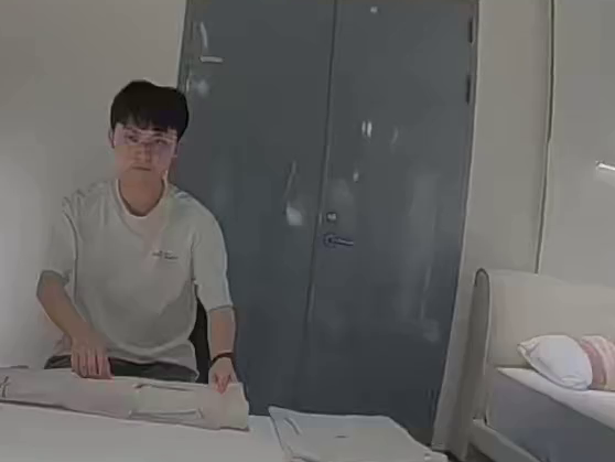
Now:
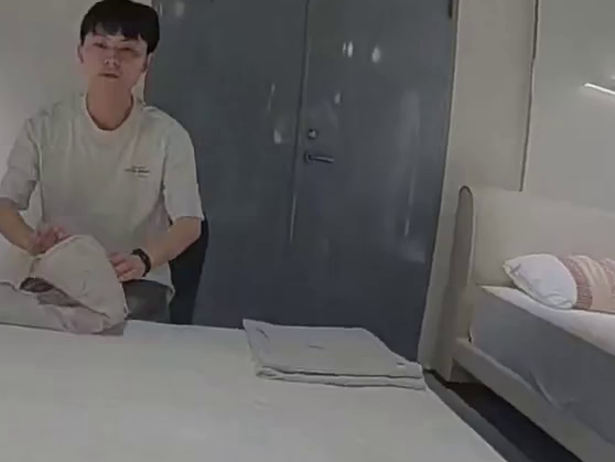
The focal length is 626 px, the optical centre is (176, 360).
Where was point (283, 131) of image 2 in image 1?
[304, 214]
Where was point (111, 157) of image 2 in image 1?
[141, 242]
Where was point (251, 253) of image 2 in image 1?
[273, 336]
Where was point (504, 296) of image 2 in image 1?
[520, 377]
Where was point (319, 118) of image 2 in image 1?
[339, 201]
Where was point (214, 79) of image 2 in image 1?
[237, 161]
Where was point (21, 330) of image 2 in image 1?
[46, 410]
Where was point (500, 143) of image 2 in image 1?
[516, 226]
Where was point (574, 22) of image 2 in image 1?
[588, 103]
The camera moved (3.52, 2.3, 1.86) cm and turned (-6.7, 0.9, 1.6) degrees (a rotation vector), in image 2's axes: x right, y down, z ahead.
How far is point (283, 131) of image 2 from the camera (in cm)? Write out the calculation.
Same point in image 1: (304, 214)
Lens distortion: too large to triangulate
Depth: about 267.4 cm
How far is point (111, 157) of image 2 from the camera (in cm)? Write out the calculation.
Same point in image 1: (141, 242)
Lens distortion: too large to triangulate
Depth: about 151.1 cm
